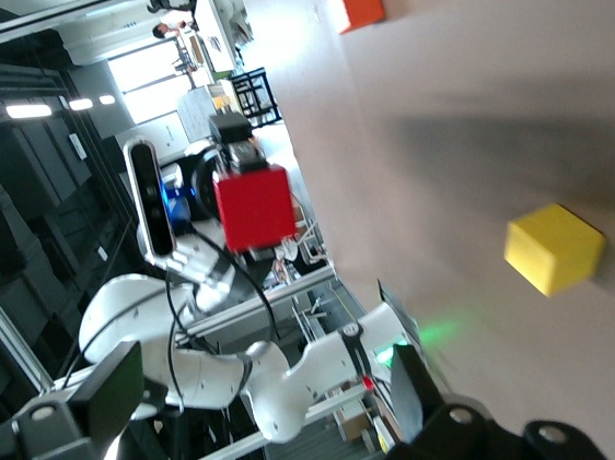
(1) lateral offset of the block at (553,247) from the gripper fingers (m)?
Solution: Roughly 0.210m to the right for the block at (553,247).
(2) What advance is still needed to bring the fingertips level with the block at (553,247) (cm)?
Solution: 16.3cm in the pointing direction.
